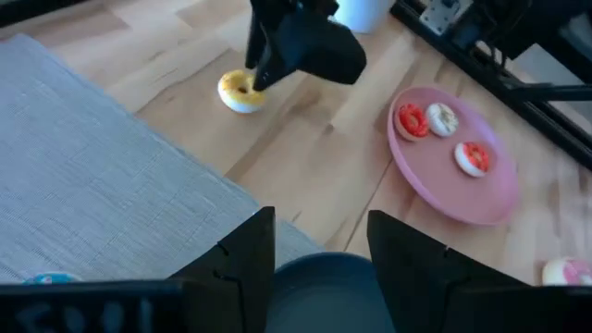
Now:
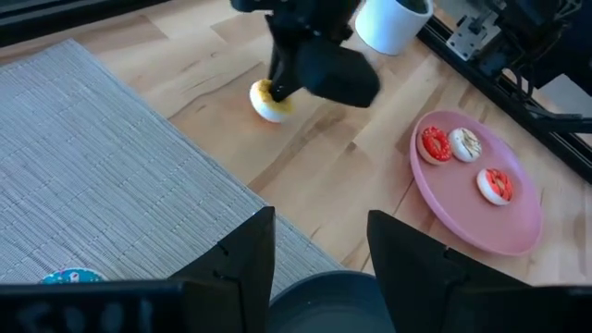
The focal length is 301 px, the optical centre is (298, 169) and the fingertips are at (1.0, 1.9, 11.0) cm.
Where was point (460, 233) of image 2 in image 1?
[440, 208]
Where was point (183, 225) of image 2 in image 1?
[160, 219]
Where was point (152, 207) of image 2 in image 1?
[125, 204]
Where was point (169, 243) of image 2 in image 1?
[147, 239]
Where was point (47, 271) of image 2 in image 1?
[18, 278]
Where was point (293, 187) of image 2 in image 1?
[272, 173]
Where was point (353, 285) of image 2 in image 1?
[341, 266]
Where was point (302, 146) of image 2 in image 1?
[279, 131]
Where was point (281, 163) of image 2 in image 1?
[258, 150]
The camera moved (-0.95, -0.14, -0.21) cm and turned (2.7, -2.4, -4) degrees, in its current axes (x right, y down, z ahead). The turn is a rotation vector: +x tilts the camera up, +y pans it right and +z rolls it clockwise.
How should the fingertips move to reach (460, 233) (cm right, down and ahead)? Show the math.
Match in image 1: (440, 208)
Lens distortion: small
With the camera's turn undone = (440, 208) rotated by (-2.7, 2.4, 4) degrees = (453, 234)
Parallax in x = 453 - 460 = -7 px, too small to triangulate
Depth ≈ 31.5 cm
Right of the camera ≈ 17.1 cm
Down from the camera ≈ 6.8 cm
From the fingertips = (right, down, depth) - fingertips = (17.1, 6.8, 31.5) - (1.0, 1.9, 11.0) = (16.1, 4.9, 20.5) cm
Between the fingers? no
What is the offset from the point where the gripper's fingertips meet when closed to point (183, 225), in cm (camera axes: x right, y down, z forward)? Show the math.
Match in image 1: (160, 219)
Lens distortion: small
With the camera's turn undone = (160, 219) rotated by (-2.7, 2.4, 4) degrees = (170, 223)
Parallax in x = 170 - 183 = -13 px
Pixels from centre = 170 - 298 = -128 px
Depth = (focal length · move right - pixels from centre · move ahead) / parallax = (301 · (-0.95) - (-128) · (-0.21)) / (-13) = (-285.95 - 26.88) / (-13) = -312.83 / (-13) = 24.1 cm
Right of the camera = (x - centre x) · depth / focal length = (183 - 298) · 24.1 / 301 = -9.2 cm
Down from the camera = (y - centre y) · depth / focal length = (225 - 169) · 24.1 / 301 = 4.5 cm
From the fingertips = (right, down, depth) - fingertips = (-9.2, 4.5, 24.1) - (1.0, 1.9, 11.0) = (-10.2, 2.6, 13.1) cm
Between the fingers? no
